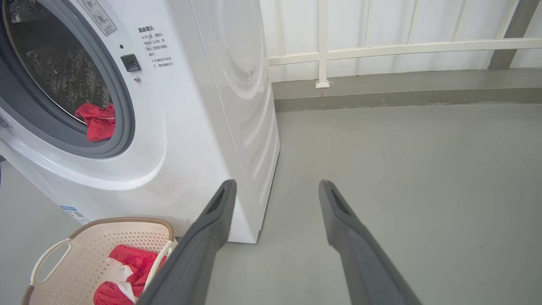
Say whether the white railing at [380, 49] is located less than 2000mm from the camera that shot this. yes
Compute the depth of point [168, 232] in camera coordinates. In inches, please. 18.0in
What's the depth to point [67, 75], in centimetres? 47.5cm
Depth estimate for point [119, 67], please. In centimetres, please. 27.8cm
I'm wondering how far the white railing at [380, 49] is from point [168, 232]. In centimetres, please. 103.3cm
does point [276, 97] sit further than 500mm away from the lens yes
